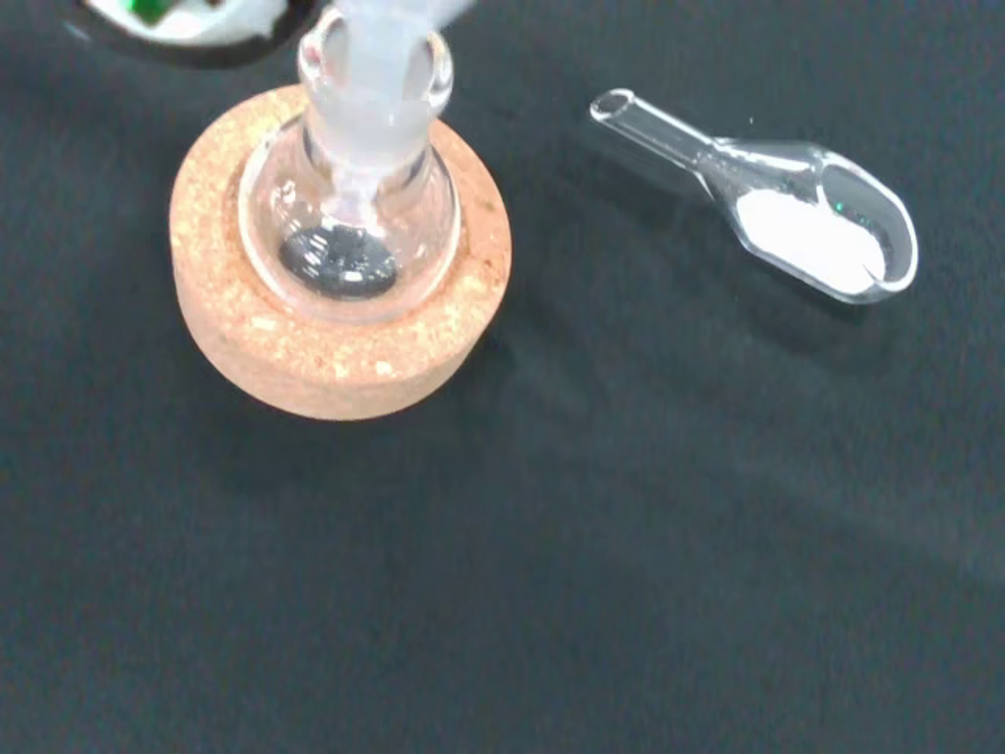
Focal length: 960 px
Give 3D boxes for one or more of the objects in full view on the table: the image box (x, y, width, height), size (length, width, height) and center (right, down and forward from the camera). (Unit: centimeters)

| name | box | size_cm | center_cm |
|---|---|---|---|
| glass weighing funnel | [590, 90, 329, 213] | [10.4, 2.9, 2.6] | [7.4, -5.4, 28.1] |

